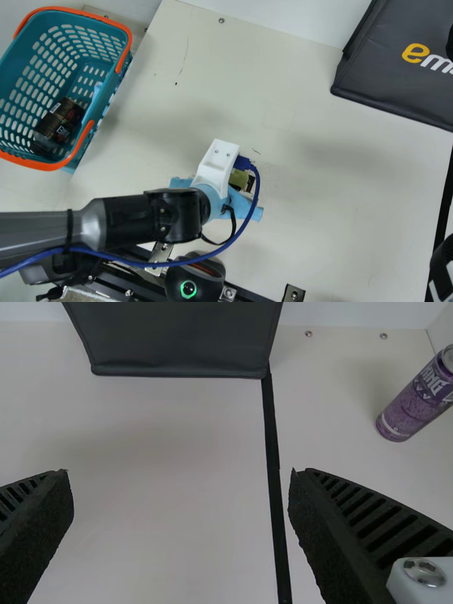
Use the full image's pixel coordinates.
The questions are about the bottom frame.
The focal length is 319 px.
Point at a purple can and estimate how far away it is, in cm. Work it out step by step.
Position in the image: (421, 397)
Opposite edges: (411, 380), (444, 411)
Span in pixels = sqrt((444 - 411)^2 + (411 - 380)^2) = 45 px
Physical span: about 5.8 cm
Depth = focal length * physical span / span in pixels = 319 * 5.8 / 45 = 41.1 cm
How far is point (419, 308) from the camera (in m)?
0.563
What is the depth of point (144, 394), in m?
0.523
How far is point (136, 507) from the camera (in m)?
0.445
